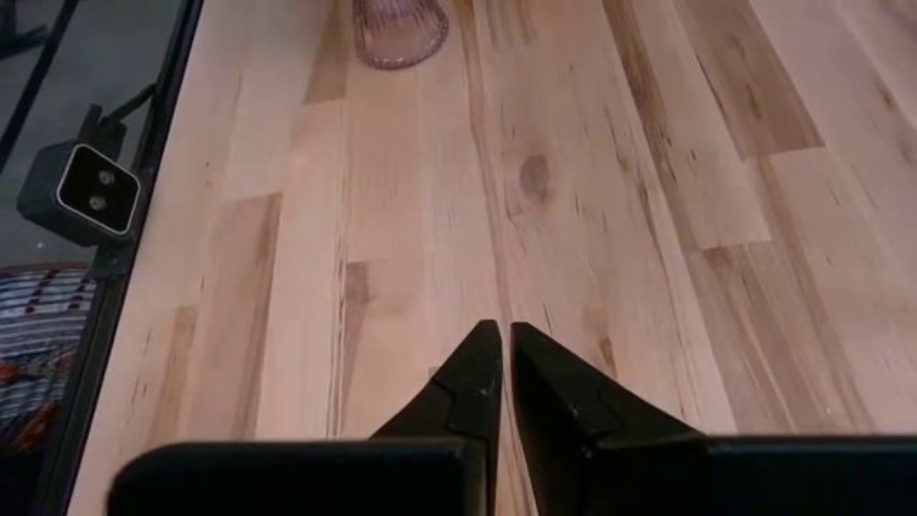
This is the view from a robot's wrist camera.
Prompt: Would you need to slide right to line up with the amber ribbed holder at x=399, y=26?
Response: No.

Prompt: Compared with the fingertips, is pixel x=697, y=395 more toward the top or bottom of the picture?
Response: Bottom.

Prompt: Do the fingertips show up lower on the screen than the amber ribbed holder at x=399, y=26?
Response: Yes.

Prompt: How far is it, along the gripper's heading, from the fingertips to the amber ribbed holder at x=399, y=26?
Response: 24.6 cm.

